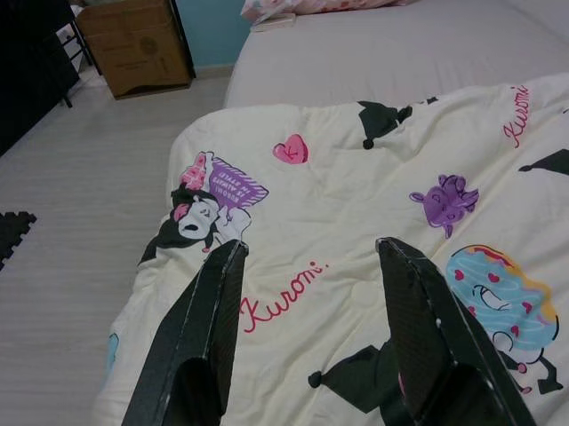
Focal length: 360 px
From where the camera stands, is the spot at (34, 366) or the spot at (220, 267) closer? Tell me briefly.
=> Going with the spot at (220, 267).
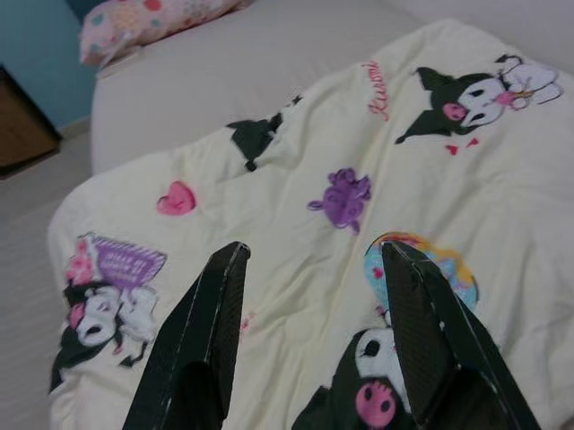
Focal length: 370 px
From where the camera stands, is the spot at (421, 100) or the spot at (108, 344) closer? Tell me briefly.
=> Going with the spot at (108, 344).
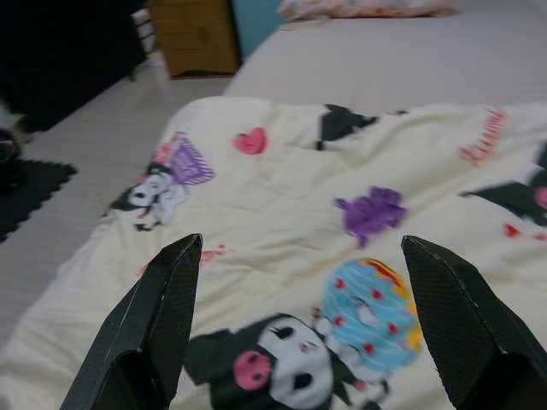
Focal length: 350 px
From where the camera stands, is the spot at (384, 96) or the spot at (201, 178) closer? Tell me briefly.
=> Going with the spot at (201, 178).
